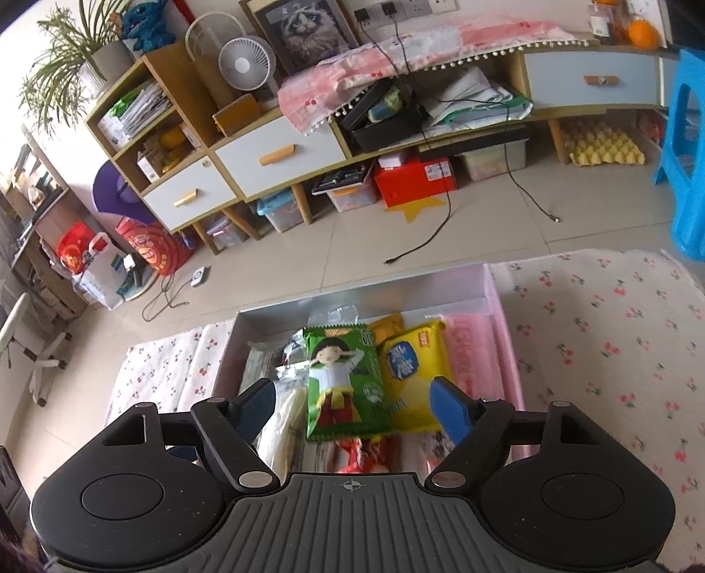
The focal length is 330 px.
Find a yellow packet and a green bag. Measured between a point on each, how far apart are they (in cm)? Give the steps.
Yellow packet: pixel (414, 357), depth ≈ 22.7 cm
Green bag: pixel (346, 388), depth ≈ 19.3 cm
Difference across the image ≈ 4.9 cm
Depth difference = 22.7 − 19.3 = 3.4 cm
Distance = √(difference across the image² + depth difference²) = √(4.9² + 3.4²) = 6.0 cm
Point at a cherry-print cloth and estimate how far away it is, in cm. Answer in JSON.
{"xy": [608, 329], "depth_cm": 21.5}
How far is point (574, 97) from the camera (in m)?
0.607
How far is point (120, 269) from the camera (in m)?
1.423
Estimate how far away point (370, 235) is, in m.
0.947
